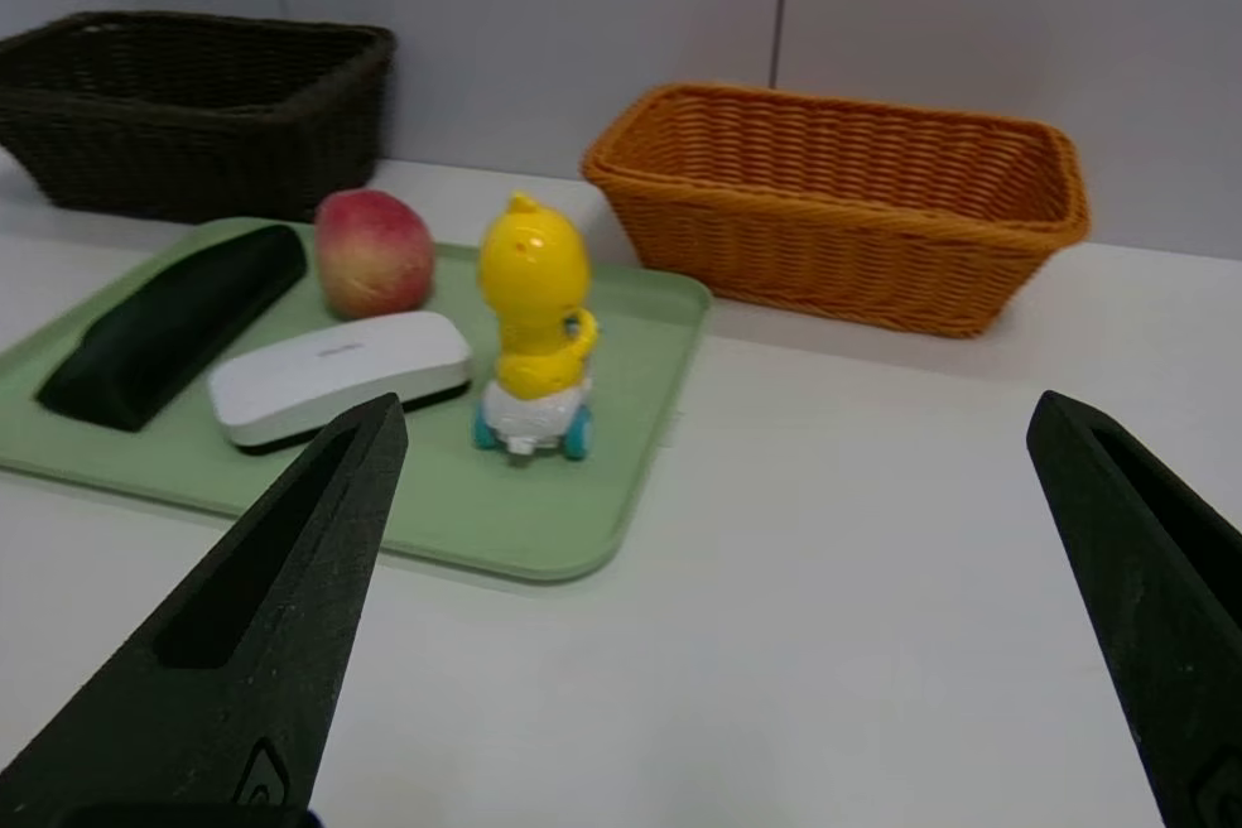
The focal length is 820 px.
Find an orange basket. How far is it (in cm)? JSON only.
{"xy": [875, 213], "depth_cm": 44.0}
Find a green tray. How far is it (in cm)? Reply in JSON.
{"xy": [505, 516], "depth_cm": 37.9}
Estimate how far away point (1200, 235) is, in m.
0.59
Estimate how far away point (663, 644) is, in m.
0.33
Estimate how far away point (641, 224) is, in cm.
50.6
